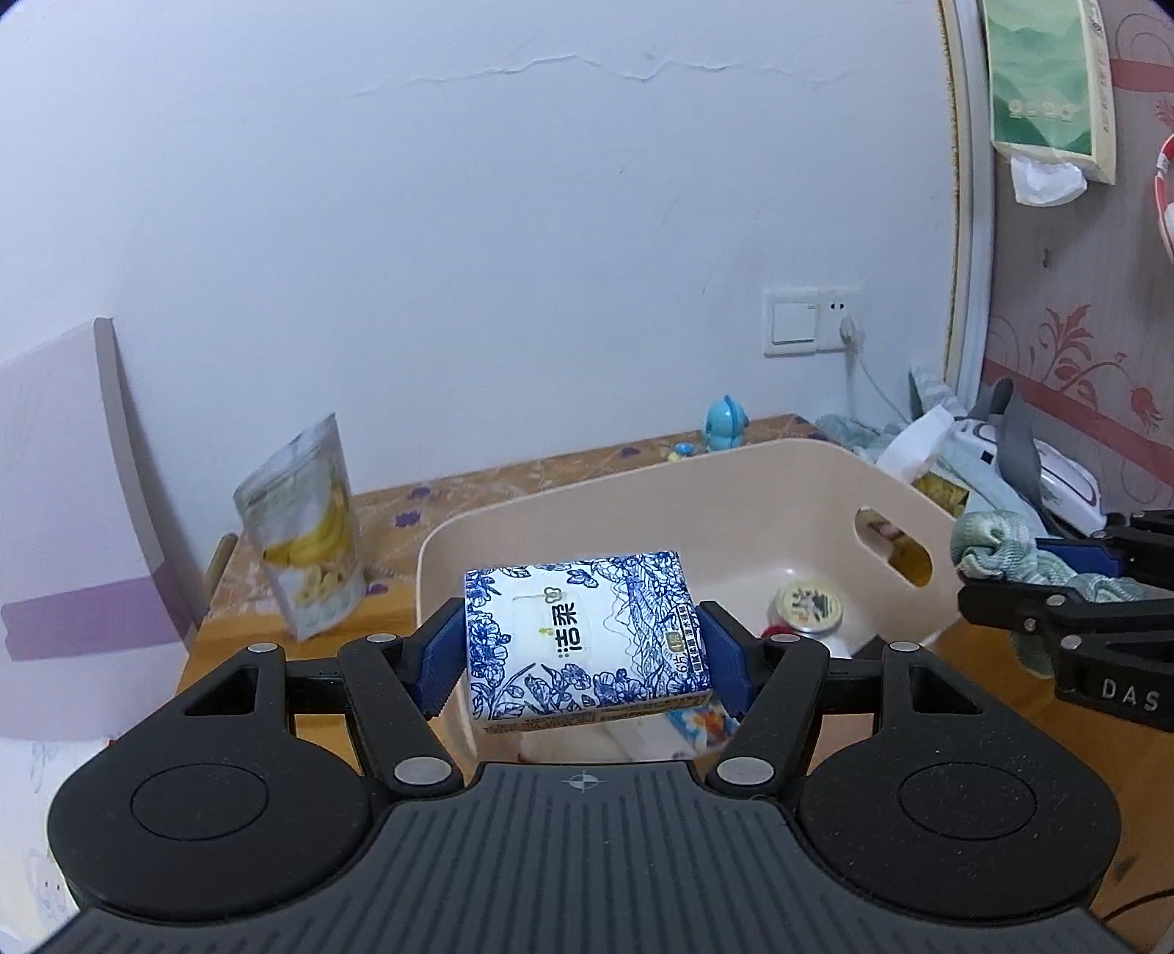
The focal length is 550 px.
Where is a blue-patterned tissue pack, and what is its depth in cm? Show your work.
Location: (580, 641)
Edges: (467, 653), (699, 630)
Span in the image = √((699 − 467)² + (653 − 630)²) = 233 px
Actual span ≈ 5.9 cm
Depth = focal length × actual span ÷ span in the image = 550 × 5.9 ÷ 233 = 13.9 cm
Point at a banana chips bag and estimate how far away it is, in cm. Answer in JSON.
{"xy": [295, 501], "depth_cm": 36.9}
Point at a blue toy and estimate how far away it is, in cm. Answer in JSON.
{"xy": [727, 419], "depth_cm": 59.4}
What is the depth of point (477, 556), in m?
0.336
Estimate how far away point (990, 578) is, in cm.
16.4
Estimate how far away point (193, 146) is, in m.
0.382
